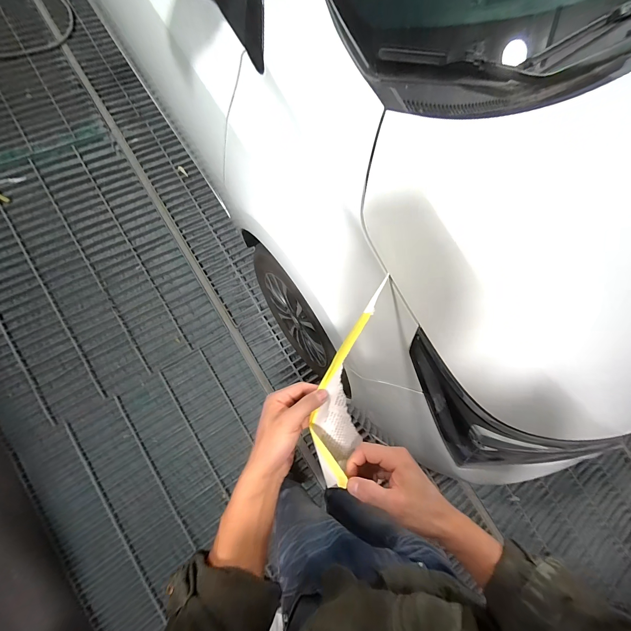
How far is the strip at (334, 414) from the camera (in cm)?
39.8
